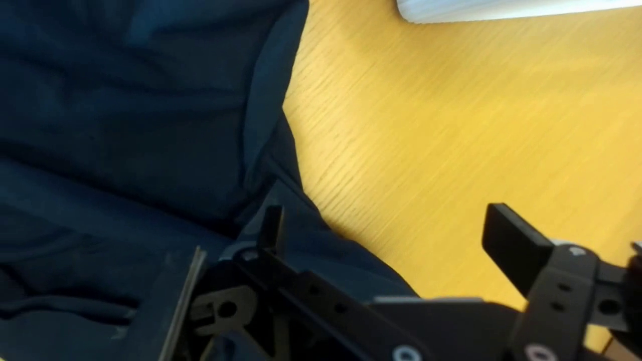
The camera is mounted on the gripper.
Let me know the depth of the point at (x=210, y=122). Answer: From the viewpoint of this photo, the point at (x=210, y=122) is 10.2 in away.
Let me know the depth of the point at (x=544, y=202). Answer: From the viewpoint of this photo, the point at (x=544, y=202) is 13.9 in away.
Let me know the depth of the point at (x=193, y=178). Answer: From the viewpoint of this photo, the point at (x=193, y=178) is 10.4 in away.
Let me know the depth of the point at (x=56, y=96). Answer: From the viewpoint of this photo, the point at (x=56, y=96) is 9.2 in away.
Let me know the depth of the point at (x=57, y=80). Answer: From the viewpoint of this photo, the point at (x=57, y=80) is 9.1 in away.
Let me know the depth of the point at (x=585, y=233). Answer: From the viewpoint of this photo, the point at (x=585, y=233) is 14.8 in away.
